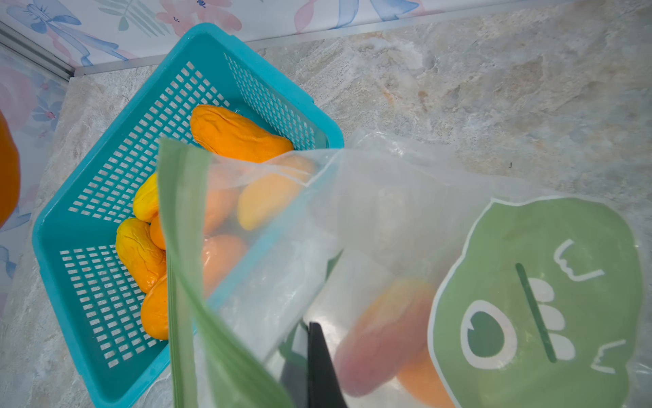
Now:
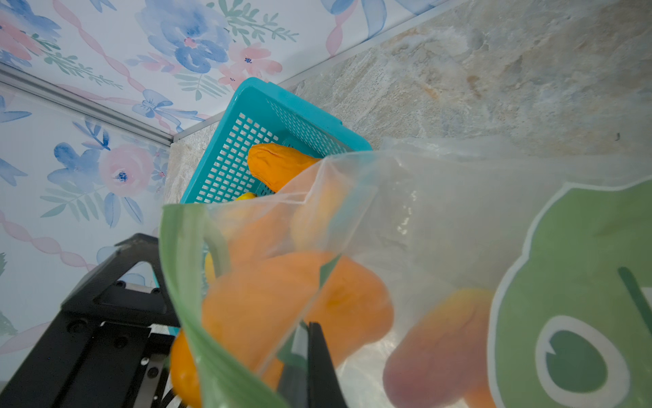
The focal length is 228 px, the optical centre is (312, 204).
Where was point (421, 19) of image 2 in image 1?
[387, 25]
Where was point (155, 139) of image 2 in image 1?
[43, 65]
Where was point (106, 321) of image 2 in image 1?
moved
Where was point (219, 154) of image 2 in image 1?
[153, 105]
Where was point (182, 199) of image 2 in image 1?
[91, 152]
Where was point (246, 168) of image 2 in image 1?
[186, 130]
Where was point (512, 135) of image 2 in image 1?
[446, 150]
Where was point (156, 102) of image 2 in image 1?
[53, 14]
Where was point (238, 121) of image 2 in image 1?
[185, 71]
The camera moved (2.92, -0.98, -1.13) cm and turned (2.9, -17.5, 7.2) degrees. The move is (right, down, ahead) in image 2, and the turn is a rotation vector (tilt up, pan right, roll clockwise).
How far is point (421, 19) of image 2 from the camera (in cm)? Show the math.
Match in image 1: (387, 25)
Lens distortion: small, but non-square pixels can throw off triangulation
Depth ≈ 32.8 cm
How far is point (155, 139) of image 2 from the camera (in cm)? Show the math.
Match in image 1: (43, 65)
Lens distortion: small, but non-square pixels can throw off triangulation
Depth ≈ 69.1 cm
